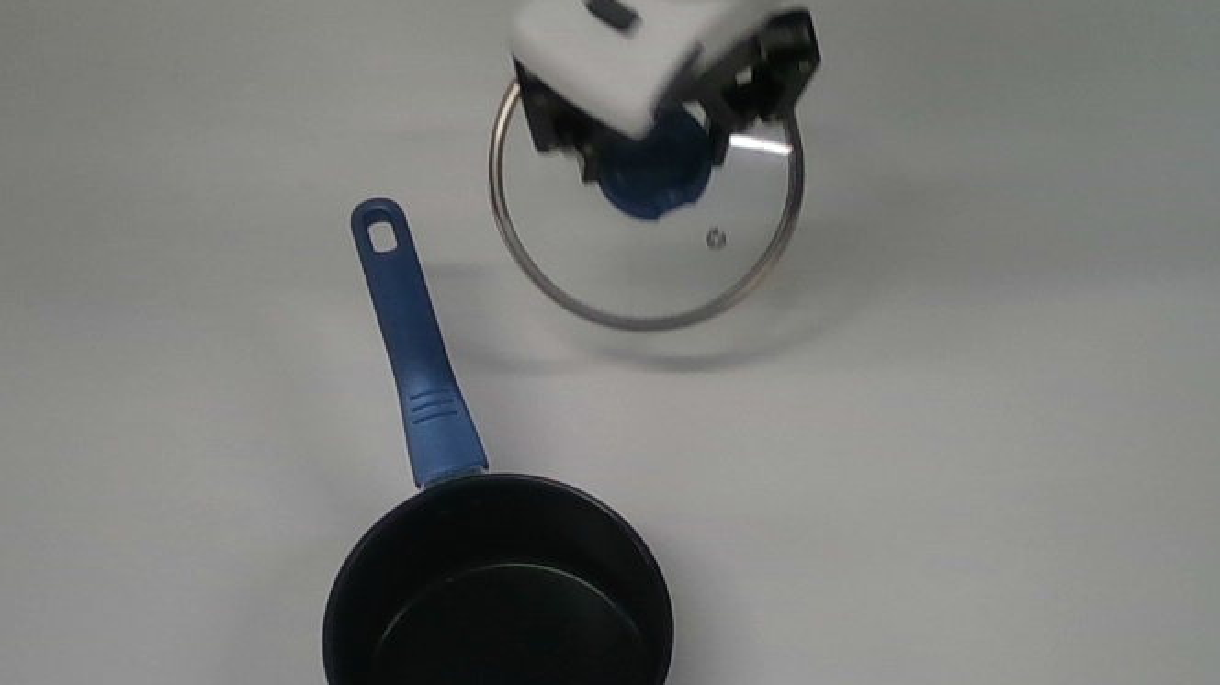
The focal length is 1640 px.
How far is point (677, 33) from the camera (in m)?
0.625
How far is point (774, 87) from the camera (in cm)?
77.9
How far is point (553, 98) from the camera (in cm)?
74.7
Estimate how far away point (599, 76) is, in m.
0.626
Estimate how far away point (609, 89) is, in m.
0.626
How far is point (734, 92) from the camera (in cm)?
80.1
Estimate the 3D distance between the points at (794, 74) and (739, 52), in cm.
7.2
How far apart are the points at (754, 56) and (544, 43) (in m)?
0.149
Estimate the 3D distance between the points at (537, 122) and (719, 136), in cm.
10.1
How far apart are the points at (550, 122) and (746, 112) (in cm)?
10.3
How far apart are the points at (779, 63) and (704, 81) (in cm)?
7.2
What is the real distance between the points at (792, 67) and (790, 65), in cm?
0.2
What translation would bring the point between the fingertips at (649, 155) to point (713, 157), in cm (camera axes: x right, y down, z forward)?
3.3, 0.3, -0.8
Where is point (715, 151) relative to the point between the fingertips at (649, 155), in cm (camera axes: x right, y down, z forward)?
3.4, 0.1, -1.3
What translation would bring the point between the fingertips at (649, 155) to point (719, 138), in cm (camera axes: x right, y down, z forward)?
3.5, -0.2, -2.5
